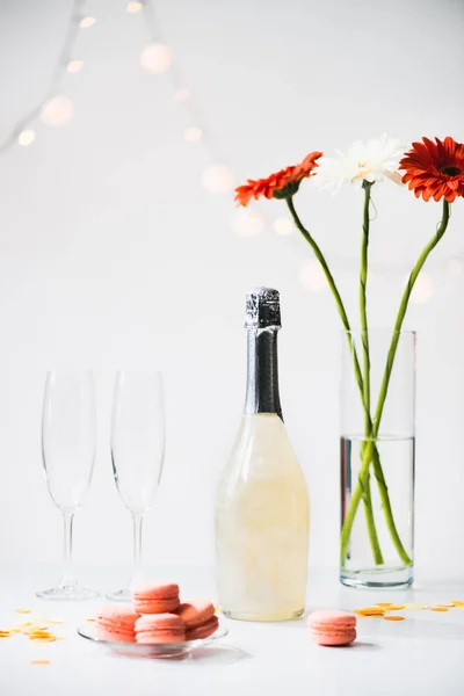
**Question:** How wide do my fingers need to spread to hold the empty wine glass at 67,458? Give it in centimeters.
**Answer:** 5.0 cm.

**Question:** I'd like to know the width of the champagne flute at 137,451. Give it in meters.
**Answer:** 0.050 m.

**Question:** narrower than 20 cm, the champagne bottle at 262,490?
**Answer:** Yes.

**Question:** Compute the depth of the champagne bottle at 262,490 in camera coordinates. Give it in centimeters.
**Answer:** 144.3 cm.

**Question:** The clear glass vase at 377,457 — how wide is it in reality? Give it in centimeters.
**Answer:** 7.3 cm.

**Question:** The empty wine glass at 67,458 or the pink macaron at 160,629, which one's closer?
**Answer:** The pink macaron.

